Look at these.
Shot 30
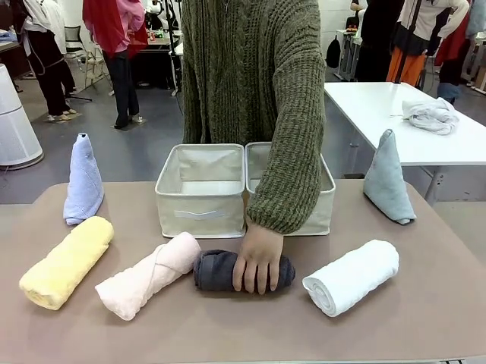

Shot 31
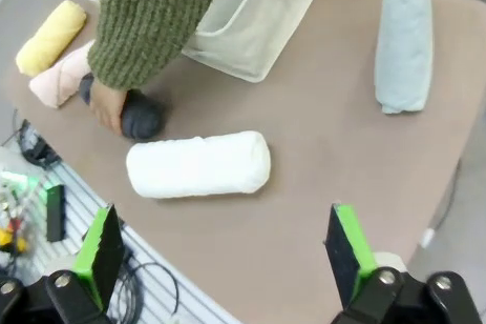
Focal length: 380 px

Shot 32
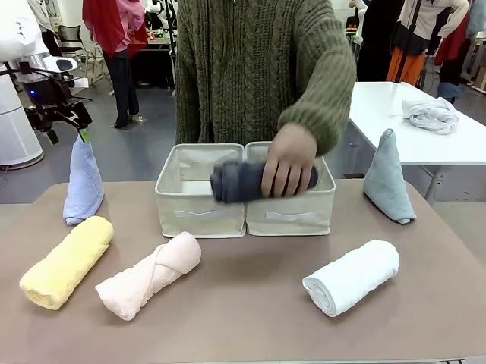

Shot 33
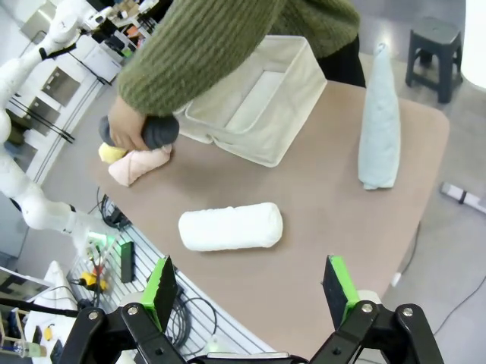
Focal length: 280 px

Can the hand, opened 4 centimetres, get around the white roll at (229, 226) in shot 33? no
